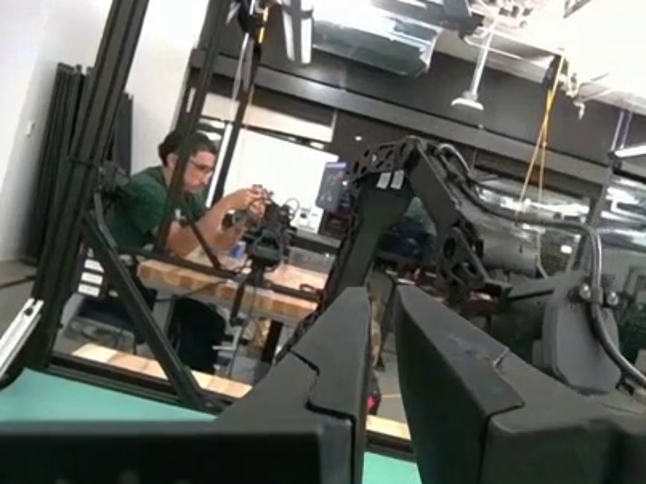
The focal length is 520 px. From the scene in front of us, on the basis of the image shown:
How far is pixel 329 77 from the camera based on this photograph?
5.494 metres

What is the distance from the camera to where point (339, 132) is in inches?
216.83

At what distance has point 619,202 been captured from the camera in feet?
17.316

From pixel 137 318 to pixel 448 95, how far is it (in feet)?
16.785

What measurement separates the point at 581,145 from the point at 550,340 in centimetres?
572.0

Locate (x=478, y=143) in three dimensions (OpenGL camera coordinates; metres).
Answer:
(1.627, 1.030, -5.401)

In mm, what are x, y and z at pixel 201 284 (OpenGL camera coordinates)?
(-578, -201, -2550)

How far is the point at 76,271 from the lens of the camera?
862mm

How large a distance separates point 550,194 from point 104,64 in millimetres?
5276

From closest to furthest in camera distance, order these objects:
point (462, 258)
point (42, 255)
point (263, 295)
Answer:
1. point (462, 258)
2. point (42, 255)
3. point (263, 295)

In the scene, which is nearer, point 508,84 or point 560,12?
point 560,12

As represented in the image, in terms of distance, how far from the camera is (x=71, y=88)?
16.297ft

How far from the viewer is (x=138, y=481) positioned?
0.037m

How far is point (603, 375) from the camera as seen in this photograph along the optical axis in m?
0.325

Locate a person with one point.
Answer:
(140, 205)

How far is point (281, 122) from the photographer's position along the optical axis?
5.495 meters

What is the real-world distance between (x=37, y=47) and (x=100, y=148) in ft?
14.359

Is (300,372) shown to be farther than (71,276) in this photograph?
No
